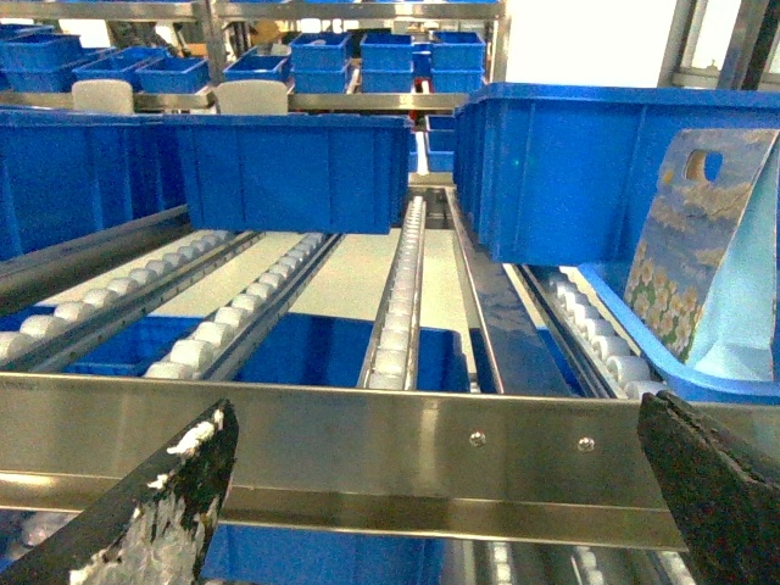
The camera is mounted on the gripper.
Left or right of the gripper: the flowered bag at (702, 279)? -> Right.
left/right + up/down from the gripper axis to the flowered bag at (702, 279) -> Right by 17.0 centimetres, down by 6.6 centimetres.
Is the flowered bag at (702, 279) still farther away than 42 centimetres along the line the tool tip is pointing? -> Nope.
